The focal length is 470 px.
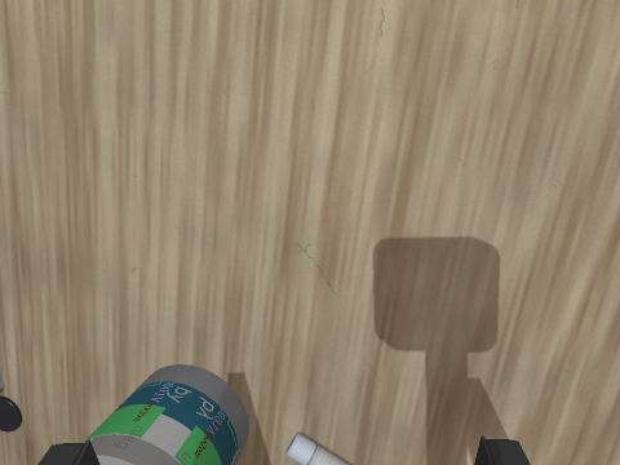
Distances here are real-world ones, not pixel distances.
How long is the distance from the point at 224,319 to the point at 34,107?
12.7 centimetres

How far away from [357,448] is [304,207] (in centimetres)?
12.0

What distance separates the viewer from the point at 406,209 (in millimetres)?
187

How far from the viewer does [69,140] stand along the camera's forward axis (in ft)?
0.700

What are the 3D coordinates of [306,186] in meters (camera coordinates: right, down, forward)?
(-0.001, -0.019, 0.194)

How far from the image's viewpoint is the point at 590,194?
170 millimetres

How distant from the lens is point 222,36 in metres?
0.185

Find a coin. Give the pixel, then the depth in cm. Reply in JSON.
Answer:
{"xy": [3, 413], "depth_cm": 26.7}

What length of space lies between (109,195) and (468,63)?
16.3 cm

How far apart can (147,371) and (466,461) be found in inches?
6.29

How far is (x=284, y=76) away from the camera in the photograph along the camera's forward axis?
18.4 cm

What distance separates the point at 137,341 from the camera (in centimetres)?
23.5

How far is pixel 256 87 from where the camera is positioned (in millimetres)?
188

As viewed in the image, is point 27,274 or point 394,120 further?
point 27,274

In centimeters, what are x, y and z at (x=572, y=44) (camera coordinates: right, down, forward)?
(9.1, -6.5, 15.8)

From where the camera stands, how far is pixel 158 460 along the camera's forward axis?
6.97 inches

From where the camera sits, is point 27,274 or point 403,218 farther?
point 27,274
